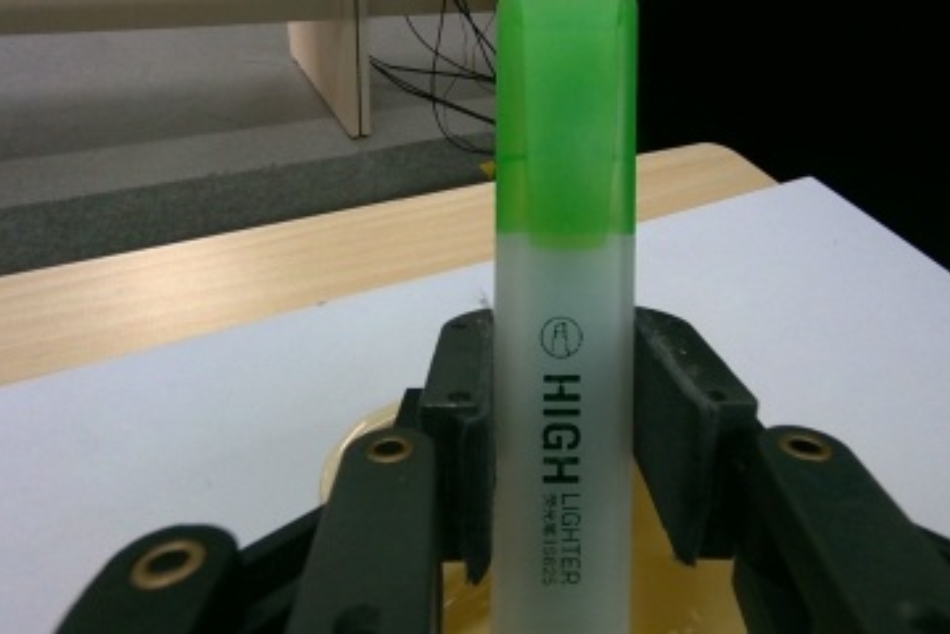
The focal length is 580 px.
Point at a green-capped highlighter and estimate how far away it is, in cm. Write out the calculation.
Position in the image: (566, 38)
Edges: (497, 316), (632, 317)
Apparent size = √((632 - 497)² + (317 - 316)²) = 135 px
True size ≈ 2.0 cm
Depth = focal length × true size / apparent size = 580 × 2.0 / 135 = 8.6 cm
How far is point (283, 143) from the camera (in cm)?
164.8
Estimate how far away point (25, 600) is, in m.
0.187
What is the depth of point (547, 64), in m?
0.083
